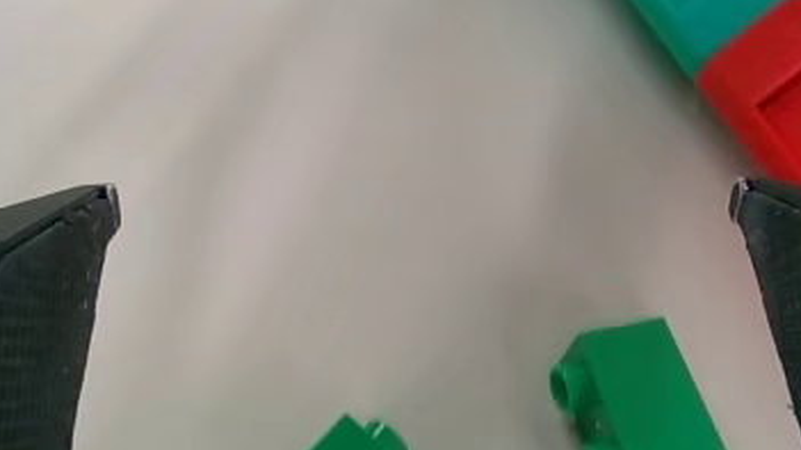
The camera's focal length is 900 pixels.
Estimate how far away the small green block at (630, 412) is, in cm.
16.9
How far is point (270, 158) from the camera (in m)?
0.205
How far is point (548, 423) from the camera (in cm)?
17.2
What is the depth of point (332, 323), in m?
0.181
